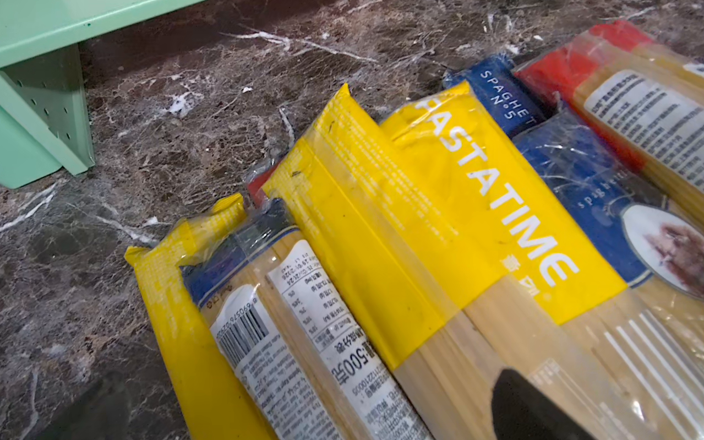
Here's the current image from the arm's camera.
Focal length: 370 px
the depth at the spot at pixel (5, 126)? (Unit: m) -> About 0.223 meters
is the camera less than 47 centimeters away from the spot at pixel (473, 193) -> Yes
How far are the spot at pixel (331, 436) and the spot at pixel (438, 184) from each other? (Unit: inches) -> About 5.5 inches
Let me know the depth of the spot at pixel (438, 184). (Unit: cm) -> About 23.3 centimeters
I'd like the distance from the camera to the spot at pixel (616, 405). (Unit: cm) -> About 16.7 centimeters
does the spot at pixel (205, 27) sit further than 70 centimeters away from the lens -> No
